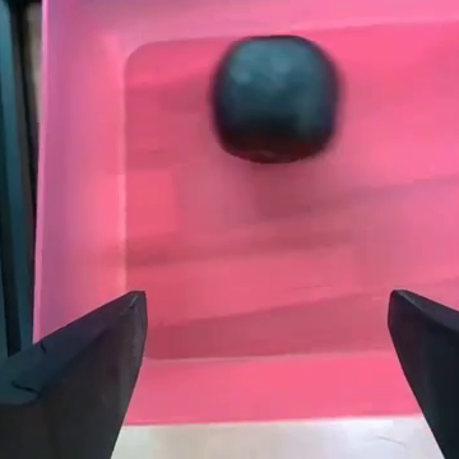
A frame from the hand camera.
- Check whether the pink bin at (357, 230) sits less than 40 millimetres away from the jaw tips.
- No.
